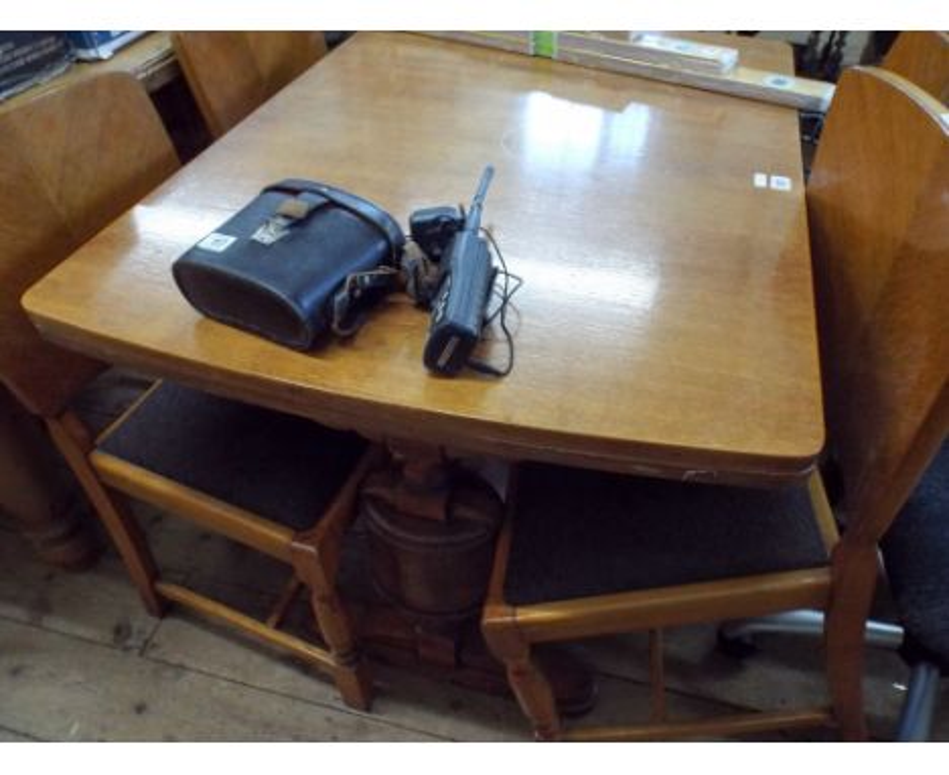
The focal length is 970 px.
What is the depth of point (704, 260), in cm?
108.5
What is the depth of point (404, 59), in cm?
154.1
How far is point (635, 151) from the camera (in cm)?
129.6
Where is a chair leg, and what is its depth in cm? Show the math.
Pixel: (108, 510)
Opposite edges: (59, 416), (163, 613)
Size in the image = sqrt((163 - 59)^2 + (613 - 416)^2) = 223 px
Actual size ≈ 31.7 cm
Distance from the camera = focal length * actual size / size in the image = 970 * 31.7 / 223 = 137.9 cm
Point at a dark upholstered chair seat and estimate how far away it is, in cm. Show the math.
Pixel: (647, 534)
Opposite edges: (514, 538), (818, 530)
Size in the image = sqrt((818 - 514)^2 + (538 - 530)^2) = 304 px
Actual size ≈ 35.4 cm
Distance from the camera = focal length * actual size / size in the image = 970 * 35.4 / 304 = 113.0 cm
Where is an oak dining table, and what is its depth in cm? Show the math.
Pixel: (564, 216)
Opposite edges: (53, 270), (808, 289)
Size in the image = sqrt((808 - 53)^2 + (289 - 270)^2) = 755 px
Actual size ≈ 83.3 cm
Distance from the camera = focal length * actual size / size in the image = 970 * 83.3 / 755 = 107.0 cm
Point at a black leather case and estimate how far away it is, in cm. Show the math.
Pixel: (286, 260)
Opposite edges: (187, 299), (392, 218)
Size in the image = sqrt((392 - 187)^2 + (299 - 218)^2) = 220 px
Actual size ≈ 22.0 cm
Distance from the camera = focal length * actual size / size in the image = 970 * 22.0 / 220 = 97.0 cm
